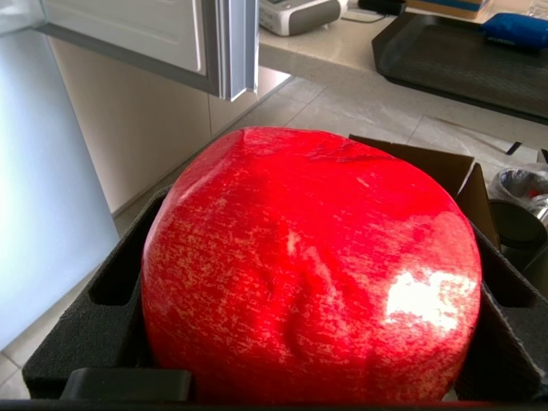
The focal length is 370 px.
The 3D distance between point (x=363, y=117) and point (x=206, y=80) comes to 171 cm.
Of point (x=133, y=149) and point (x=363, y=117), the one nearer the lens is point (x=133, y=149).
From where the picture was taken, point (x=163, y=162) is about 145 cm away.
